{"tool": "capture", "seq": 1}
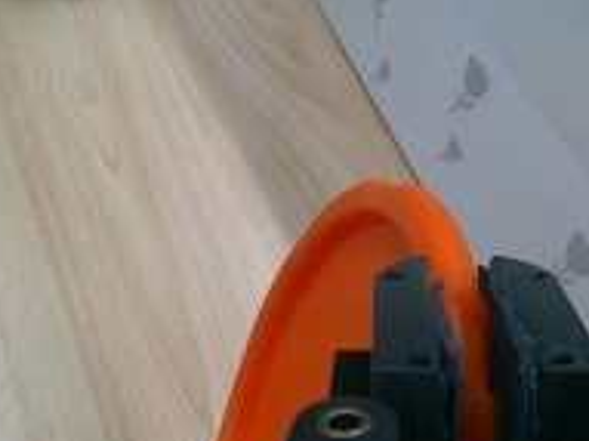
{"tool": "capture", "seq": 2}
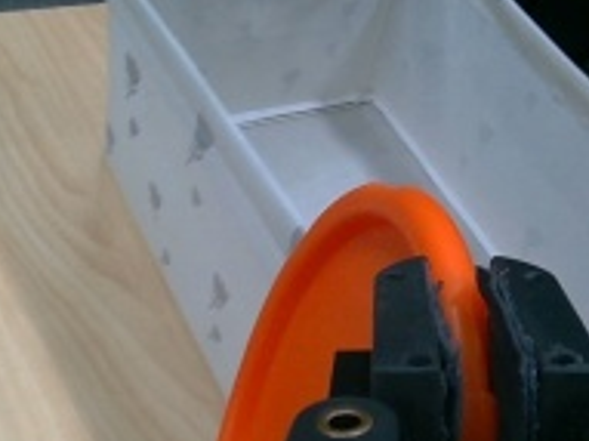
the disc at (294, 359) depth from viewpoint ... 8 inches
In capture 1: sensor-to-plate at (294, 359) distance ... 8 inches
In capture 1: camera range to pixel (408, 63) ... 14 inches
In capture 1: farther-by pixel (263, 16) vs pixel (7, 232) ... 4 inches
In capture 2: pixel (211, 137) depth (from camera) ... 14 inches
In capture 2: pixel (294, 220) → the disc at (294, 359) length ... 4 inches
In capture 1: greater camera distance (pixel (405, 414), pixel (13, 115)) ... pixel (13, 115)
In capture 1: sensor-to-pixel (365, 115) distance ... 16 inches
